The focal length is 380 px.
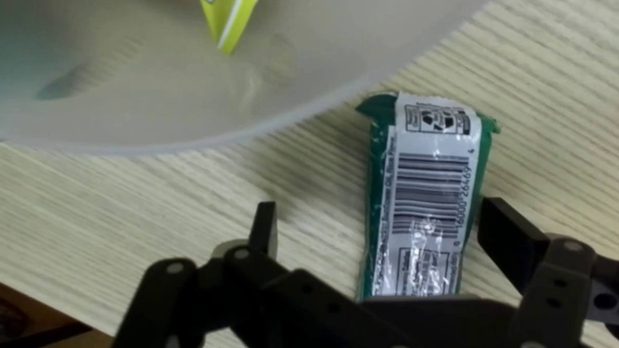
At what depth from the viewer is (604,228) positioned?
16.3 cm

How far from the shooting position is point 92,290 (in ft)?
0.630

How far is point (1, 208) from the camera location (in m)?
0.181

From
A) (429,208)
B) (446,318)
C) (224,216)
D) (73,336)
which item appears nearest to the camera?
(446,318)

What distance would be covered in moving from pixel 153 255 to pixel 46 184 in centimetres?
5.9

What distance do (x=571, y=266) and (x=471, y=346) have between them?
44 mm

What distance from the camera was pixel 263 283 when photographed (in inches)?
3.82

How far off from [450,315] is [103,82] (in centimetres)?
10.7

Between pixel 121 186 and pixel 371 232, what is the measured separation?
115mm

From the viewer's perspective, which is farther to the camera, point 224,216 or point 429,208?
point 224,216

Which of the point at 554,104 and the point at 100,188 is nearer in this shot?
the point at 554,104

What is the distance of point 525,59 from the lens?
0.477ft

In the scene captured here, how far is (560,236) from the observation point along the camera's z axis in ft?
0.393

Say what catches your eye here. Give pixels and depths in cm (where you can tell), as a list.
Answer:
- single cropped bowl [325,78]
- table [154,213]: 17.6 cm

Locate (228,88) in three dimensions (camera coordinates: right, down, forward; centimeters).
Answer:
(-2.2, -2.3, 10.2)

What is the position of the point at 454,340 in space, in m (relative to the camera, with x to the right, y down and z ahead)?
(0.031, 0.036, 0.081)

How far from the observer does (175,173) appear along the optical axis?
0.170 m

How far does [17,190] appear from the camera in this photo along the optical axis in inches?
7.01
